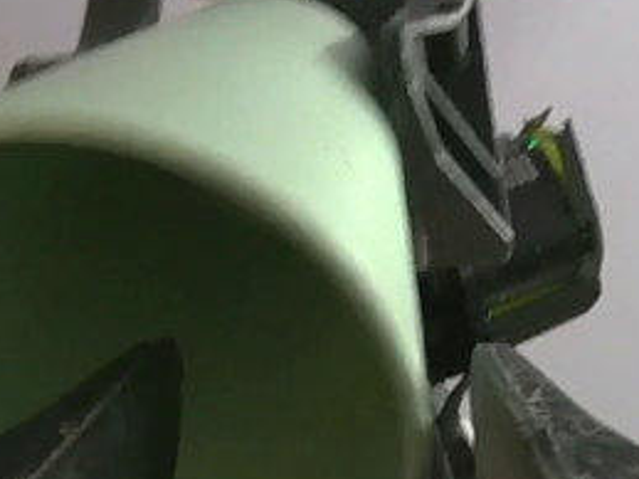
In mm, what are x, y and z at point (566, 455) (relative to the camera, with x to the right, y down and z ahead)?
(24, 21, 94)

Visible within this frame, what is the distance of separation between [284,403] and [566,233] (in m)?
0.178

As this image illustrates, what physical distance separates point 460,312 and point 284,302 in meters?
0.149

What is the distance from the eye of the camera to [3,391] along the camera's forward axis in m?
0.176

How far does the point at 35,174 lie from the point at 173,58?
4.6 cm

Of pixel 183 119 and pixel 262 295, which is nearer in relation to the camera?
pixel 183 119

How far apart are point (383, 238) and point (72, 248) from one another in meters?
0.082

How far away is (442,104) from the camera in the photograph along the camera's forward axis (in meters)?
0.246

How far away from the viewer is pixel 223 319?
20.8 centimetres

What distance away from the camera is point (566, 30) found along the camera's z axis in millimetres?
775

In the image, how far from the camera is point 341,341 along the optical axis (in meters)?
0.183

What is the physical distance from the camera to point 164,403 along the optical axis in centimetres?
13.6

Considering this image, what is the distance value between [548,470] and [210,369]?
0.379ft

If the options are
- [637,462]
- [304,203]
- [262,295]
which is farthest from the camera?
[262,295]

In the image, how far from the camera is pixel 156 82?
14.4cm

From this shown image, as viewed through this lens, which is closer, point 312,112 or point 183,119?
point 183,119

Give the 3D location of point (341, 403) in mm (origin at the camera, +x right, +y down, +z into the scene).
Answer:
(4, 29, 171)

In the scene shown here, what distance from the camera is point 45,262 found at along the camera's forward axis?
19.4 cm

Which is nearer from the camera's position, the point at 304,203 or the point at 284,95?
the point at 304,203

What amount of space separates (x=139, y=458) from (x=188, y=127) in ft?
0.139

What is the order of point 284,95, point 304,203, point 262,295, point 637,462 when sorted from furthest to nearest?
point 262,295 → point 284,95 → point 304,203 → point 637,462

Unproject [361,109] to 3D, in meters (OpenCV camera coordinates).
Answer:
(0.008, -0.026, 0.192)

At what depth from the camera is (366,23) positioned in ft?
0.900
